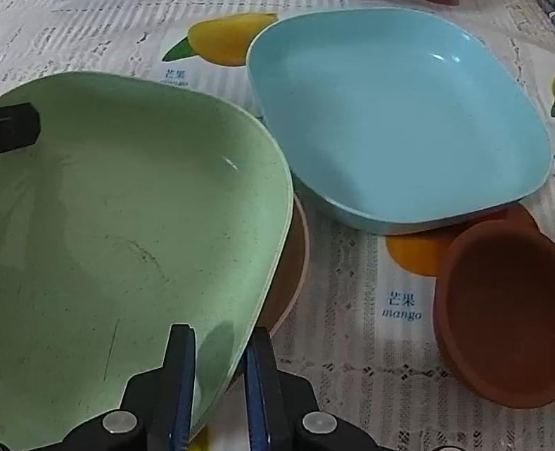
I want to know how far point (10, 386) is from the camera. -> 12.2 cm
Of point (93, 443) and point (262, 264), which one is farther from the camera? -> Point (262, 264)
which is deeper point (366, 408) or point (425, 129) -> Point (425, 129)
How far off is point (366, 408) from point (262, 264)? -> 6.7 cm
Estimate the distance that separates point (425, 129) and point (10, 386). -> 21.9 cm
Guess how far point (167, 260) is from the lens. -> 14.6 cm
